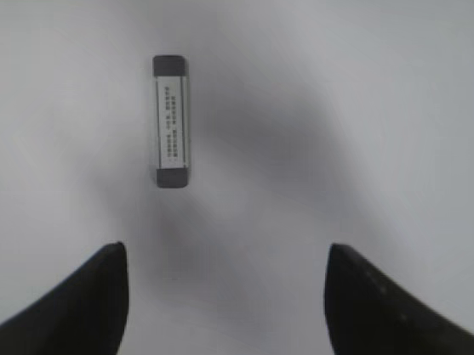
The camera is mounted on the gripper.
**distance from camera to the eraser?
A. 11.8 inches
B. 7.8 inches**
B

**Would you say the eraser is wider than 1.1 inches?
A. No
B. Yes**
A

**Estimate the physical length of the eraser from the picture.
A. 1.6 inches
B. 2.5 inches**
B

